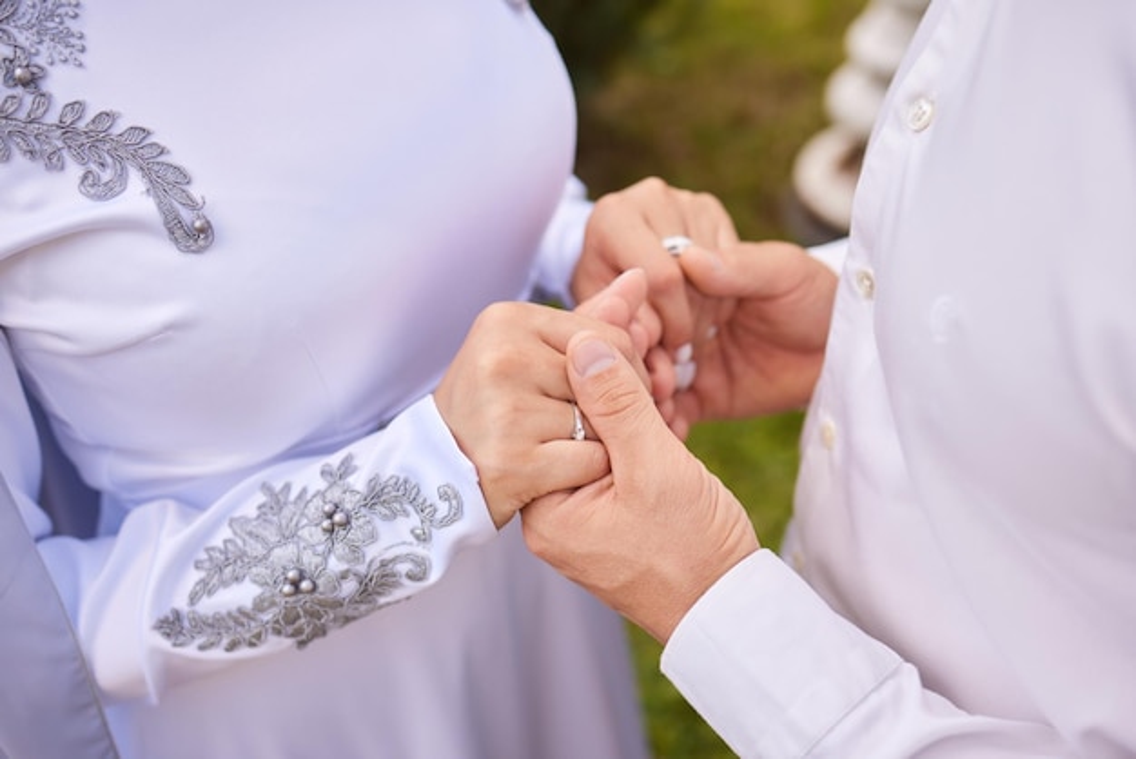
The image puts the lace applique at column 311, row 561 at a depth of 94.1cm.
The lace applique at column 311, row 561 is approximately 8.3cm in width.
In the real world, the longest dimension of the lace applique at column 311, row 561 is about 17.5cm.
